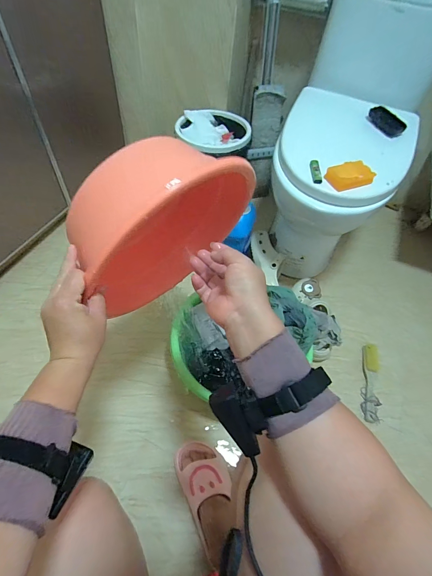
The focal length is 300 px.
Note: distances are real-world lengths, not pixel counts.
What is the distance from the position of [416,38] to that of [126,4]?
812 millimetres

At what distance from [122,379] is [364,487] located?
689mm

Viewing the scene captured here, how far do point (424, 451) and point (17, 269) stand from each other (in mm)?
1284

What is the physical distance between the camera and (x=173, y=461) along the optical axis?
72.2 centimetres

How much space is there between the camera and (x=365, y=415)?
2.688 feet

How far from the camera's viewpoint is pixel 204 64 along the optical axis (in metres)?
1.04

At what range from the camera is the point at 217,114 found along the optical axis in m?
1.12

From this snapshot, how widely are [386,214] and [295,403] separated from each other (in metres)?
1.33

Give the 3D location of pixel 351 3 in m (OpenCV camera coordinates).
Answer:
(0.371, -0.780, 0.828)

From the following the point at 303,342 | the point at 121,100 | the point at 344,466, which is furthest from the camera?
the point at 121,100

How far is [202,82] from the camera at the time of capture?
1.09 m

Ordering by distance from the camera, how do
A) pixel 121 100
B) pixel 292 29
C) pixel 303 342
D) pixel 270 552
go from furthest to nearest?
pixel 121 100 → pixel 292 29 → pixel 303 342 → pixel 270 552

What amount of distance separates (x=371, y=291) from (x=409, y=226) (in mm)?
397

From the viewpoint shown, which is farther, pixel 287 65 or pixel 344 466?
pixel 287 65

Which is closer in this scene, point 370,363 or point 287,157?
point 287,157

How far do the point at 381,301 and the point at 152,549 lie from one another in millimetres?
1003

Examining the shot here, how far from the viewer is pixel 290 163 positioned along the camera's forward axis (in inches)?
29.98

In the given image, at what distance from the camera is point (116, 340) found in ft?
2.82

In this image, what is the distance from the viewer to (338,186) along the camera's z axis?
686 mm

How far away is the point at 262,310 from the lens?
33.1 cm

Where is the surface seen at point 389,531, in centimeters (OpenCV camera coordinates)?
(13.6, 19.2, 23.8)

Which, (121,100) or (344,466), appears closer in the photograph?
(344,466)

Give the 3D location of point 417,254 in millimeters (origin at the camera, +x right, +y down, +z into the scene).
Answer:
(902, -150, 1349)
